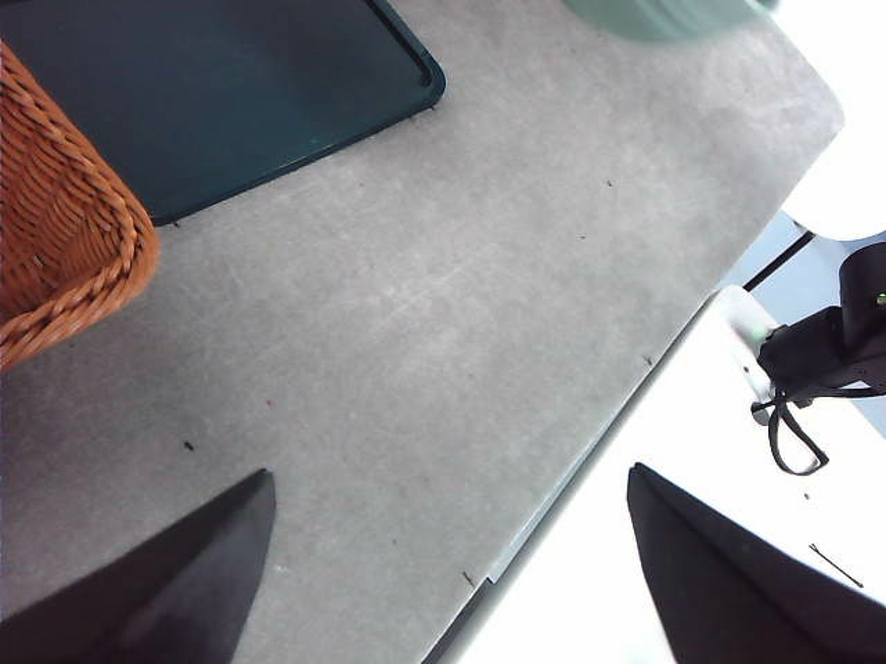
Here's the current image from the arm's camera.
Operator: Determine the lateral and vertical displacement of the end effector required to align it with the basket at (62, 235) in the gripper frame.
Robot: 17.5 cm left and 1.3 cm up to line up with the basket at (62, 235).
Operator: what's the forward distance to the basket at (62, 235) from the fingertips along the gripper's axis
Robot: 17.4 cm ahead.
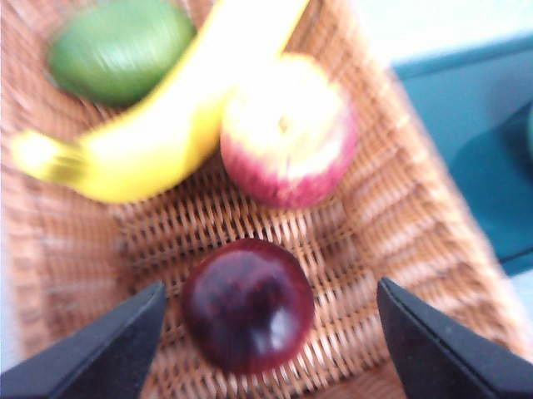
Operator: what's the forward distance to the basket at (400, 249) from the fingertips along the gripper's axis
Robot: 7.1 cm ahead.
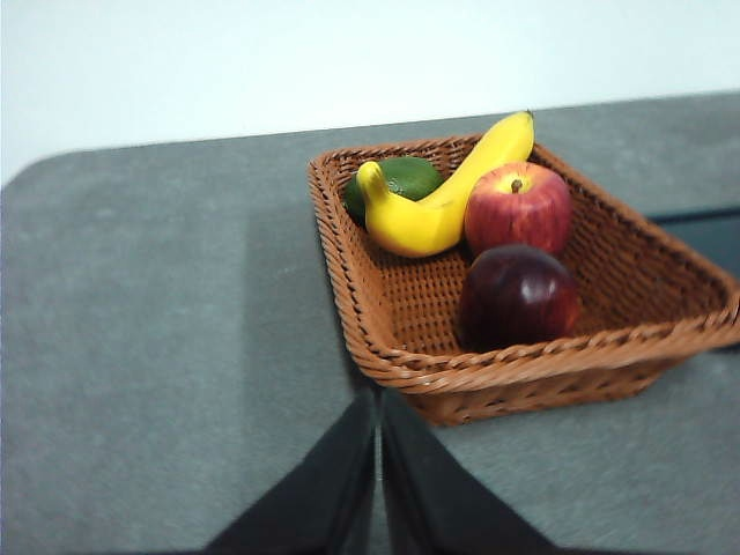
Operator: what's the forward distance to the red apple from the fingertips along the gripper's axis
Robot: 21.4 cm ahead.
